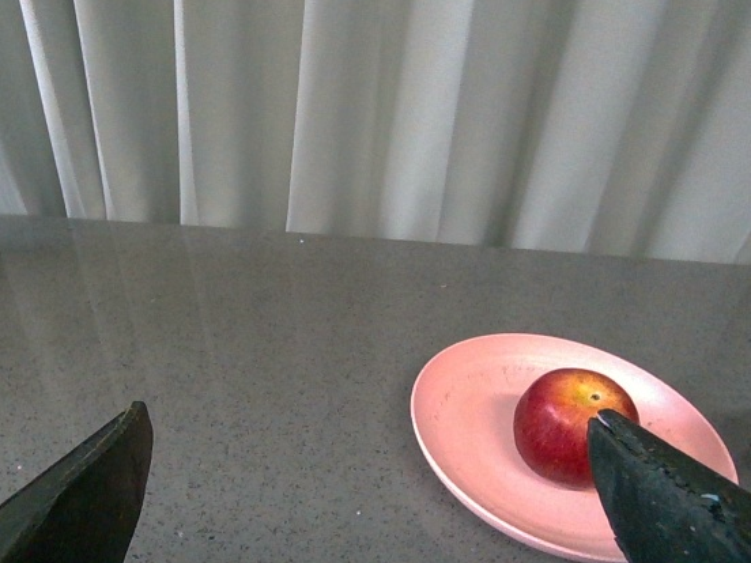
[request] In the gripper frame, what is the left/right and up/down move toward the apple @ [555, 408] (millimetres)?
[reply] 152 millimetres to the right and 167 millimetres down
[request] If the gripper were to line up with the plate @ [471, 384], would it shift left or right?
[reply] right
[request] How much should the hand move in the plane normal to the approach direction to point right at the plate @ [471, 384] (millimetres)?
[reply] 128 millimetres to the right and 222 millimetres down
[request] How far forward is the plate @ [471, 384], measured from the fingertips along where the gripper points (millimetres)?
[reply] 299 millimetres
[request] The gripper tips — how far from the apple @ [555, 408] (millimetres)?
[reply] 303 millimetres
